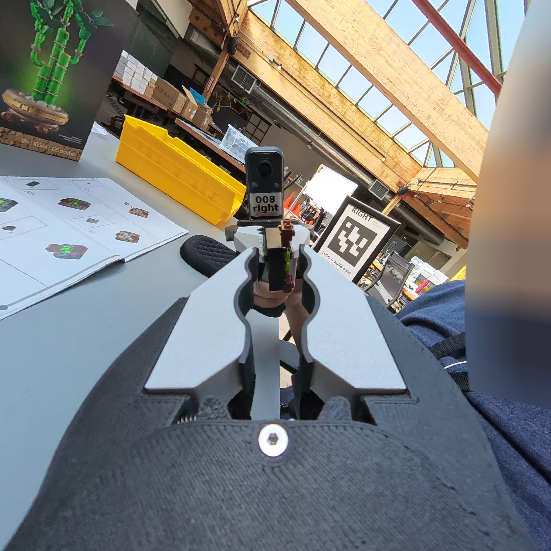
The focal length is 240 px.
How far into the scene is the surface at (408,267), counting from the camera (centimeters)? 232.4
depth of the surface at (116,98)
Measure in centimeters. 342.2
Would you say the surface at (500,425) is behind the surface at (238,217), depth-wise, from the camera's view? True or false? false
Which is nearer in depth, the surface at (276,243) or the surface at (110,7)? surface at (276,243)
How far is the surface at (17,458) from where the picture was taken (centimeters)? 13.8
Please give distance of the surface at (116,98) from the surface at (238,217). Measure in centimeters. 301.1
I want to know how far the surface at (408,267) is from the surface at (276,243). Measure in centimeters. 252.1
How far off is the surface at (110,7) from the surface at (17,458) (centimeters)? 52.9
